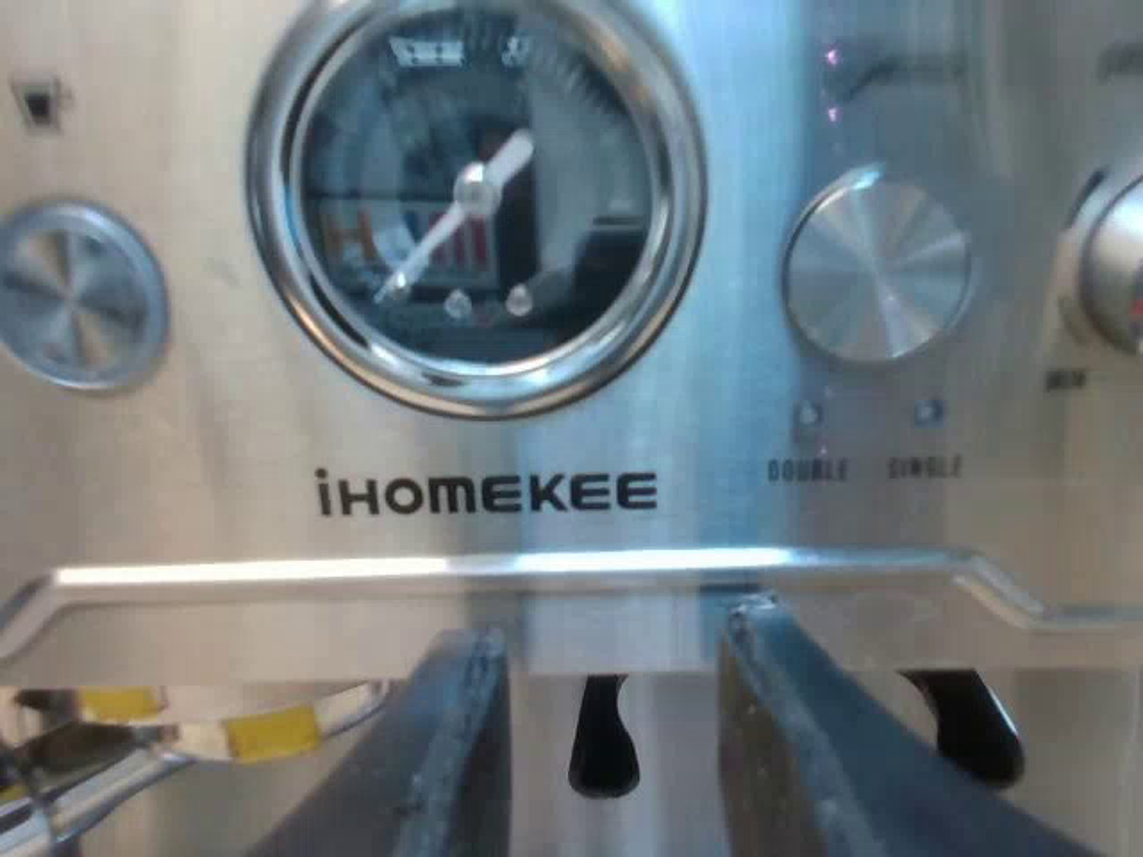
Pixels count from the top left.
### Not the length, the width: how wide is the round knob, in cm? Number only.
2.0

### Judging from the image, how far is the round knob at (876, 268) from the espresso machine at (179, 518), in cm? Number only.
8.4

